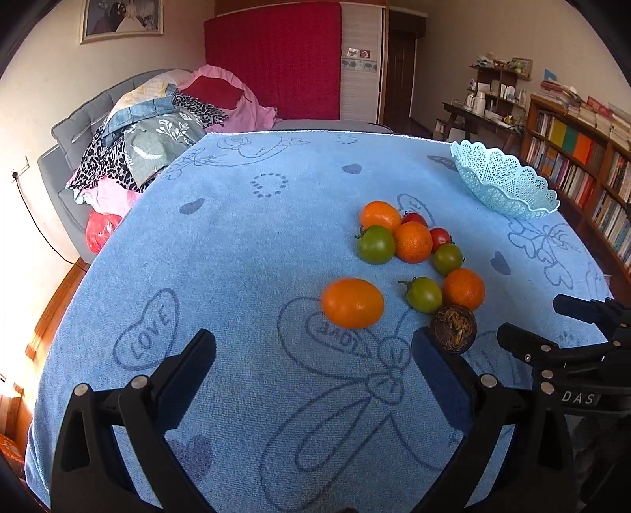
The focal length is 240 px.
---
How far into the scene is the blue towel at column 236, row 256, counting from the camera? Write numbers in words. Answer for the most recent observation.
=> Two hundred twenty millimetres
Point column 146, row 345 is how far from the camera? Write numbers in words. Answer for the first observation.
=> One hundred fifty millimetres
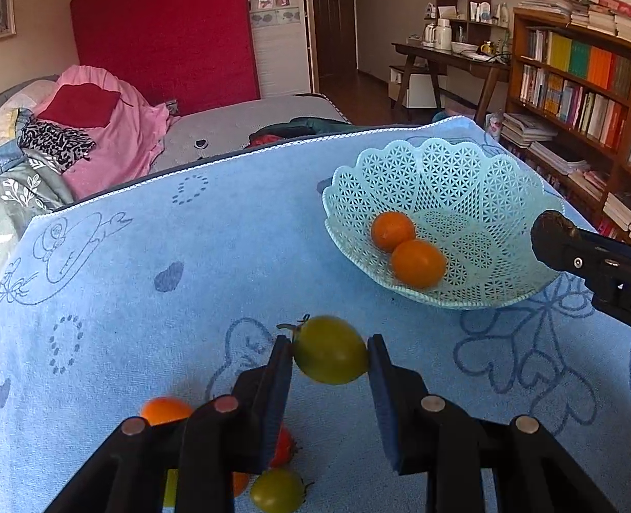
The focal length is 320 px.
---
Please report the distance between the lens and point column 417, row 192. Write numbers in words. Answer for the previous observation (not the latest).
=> Three hundred eighteen millimetres
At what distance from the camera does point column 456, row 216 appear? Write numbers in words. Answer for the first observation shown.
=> Two hundred eighty-two millimetres
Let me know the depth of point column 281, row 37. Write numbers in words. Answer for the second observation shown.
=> Two thousand six hundred forty-nine millimetres
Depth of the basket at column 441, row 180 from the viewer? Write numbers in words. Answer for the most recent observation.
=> Three hundred twenty-two millimetres
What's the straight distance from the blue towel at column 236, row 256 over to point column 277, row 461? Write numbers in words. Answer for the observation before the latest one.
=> One hundred seventy-four millimetres
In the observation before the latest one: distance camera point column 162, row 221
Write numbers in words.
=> Two hundred fifty-eight millimetres
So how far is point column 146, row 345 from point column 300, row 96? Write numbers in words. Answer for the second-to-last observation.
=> Three thousand one hundred seventy-four millimetres
